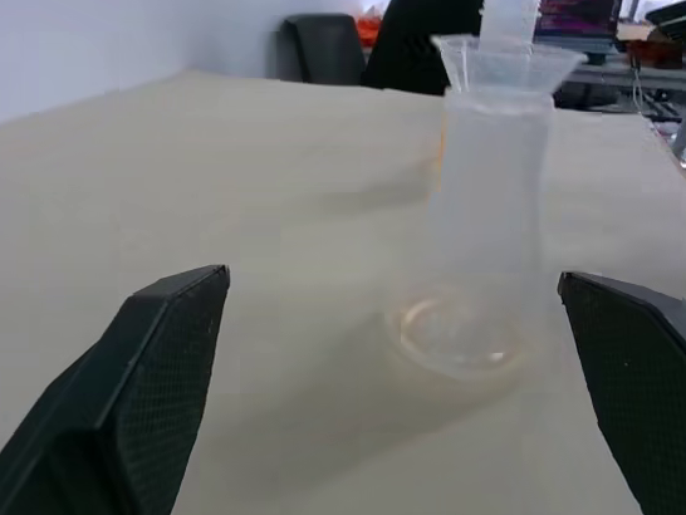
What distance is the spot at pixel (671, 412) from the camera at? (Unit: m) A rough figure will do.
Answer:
approx. 0.07 m
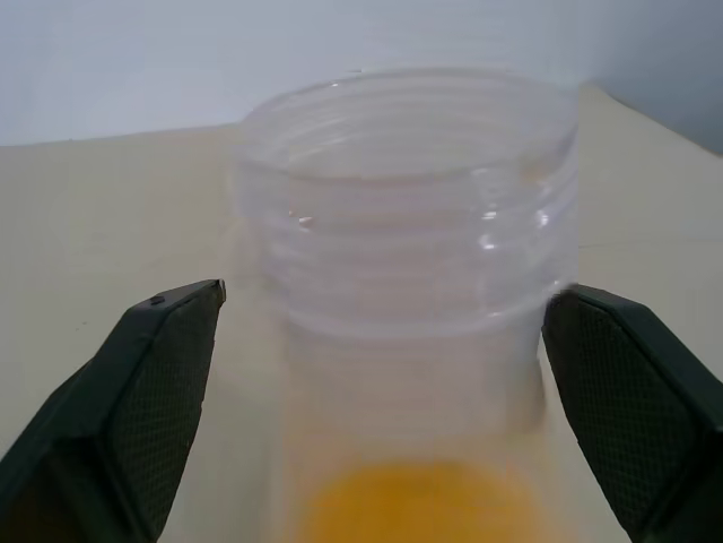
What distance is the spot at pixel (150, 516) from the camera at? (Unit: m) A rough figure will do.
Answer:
approx. 0.07 m
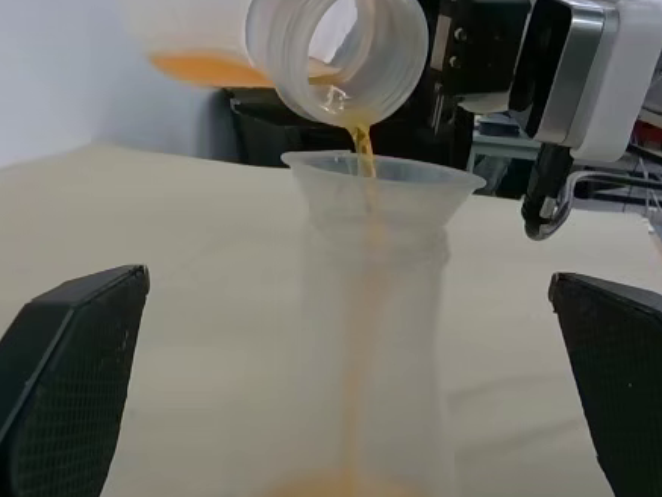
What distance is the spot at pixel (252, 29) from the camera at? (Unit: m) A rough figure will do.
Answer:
approx. 0.20 m
